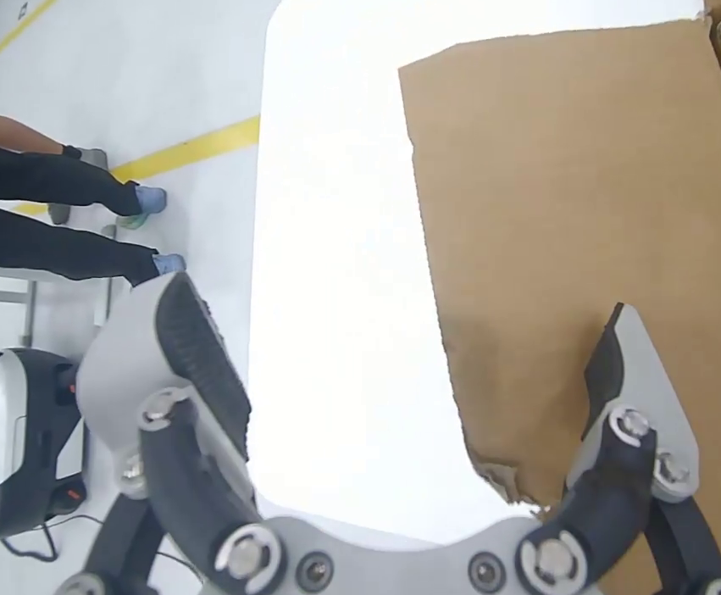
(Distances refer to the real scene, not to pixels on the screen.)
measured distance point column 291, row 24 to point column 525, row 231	47.8 centimetres
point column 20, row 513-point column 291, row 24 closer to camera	Point column 291, row 24
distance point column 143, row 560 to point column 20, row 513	192.8 centimetres
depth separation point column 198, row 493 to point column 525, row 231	6.9 centimetres
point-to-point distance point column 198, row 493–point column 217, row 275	146.8 centimetres
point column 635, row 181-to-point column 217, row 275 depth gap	133.5 centimetres
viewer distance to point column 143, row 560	7.9 centimetres
